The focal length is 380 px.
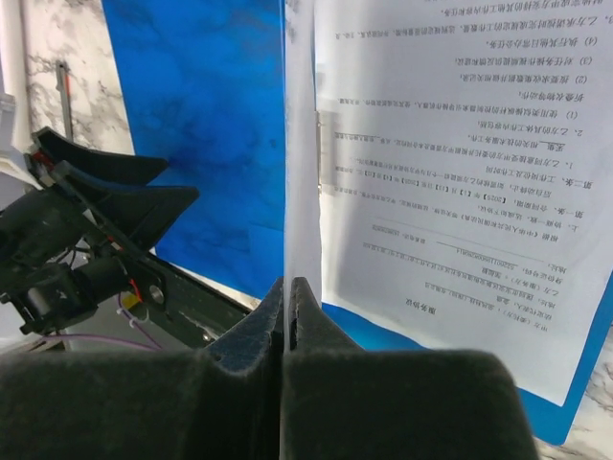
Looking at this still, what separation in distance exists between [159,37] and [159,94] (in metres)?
0.056

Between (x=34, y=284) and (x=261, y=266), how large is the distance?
30.0 centimetres

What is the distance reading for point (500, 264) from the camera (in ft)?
0.868

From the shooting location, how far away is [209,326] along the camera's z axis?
0.516 m

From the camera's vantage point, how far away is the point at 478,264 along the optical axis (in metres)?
0.272

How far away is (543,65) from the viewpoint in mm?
208

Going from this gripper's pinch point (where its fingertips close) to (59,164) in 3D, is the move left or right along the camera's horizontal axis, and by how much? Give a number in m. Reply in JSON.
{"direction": "left", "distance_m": 0.181}

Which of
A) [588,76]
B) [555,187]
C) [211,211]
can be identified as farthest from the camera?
[211,211]

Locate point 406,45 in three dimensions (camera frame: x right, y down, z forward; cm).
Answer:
(6.3, -12.2, 24.4)

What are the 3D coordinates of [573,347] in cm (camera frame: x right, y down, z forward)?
(18.0, 7.8, 25.4)

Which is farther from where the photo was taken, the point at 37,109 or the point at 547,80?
the point at 37,109

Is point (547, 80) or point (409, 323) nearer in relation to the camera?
point (547, 80)

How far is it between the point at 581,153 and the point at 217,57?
11.50 inches

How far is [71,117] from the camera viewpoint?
0.514 metres

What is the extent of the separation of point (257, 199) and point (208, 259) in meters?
0.128

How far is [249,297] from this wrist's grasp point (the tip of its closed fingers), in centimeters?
30.7

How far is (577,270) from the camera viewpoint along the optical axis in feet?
0.778

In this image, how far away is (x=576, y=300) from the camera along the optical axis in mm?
243

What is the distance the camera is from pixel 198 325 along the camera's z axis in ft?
1.733

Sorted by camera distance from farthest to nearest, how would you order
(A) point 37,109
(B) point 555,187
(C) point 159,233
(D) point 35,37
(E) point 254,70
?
(A) point 37,109, (D) point 35,37, (C) point 159,233, (E) point 254,70, (B) point 555,187

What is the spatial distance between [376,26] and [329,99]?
0.061m

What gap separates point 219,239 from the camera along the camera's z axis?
43.3 centimetres

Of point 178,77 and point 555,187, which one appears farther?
point 178,77

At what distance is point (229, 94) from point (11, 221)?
0.704 ft

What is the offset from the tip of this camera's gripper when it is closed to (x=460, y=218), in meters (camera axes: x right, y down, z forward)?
(0.114, -0.030, 0.119)

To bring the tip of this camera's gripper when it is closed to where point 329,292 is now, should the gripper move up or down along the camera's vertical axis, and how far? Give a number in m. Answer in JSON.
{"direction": "down", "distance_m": 0.038}

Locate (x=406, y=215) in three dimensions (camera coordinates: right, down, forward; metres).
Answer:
(0.075, -0.014, 0.289)
